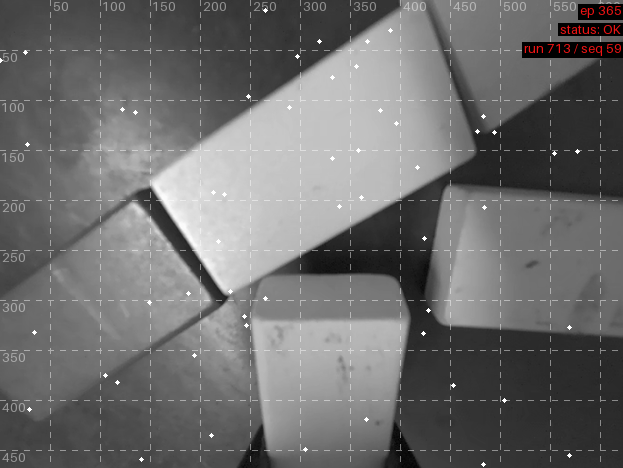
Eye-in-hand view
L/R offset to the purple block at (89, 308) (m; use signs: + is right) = -0.05
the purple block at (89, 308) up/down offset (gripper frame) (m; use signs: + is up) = +0.05
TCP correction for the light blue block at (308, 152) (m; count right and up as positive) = +0.00, +0.08
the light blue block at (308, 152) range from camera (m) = 0.06
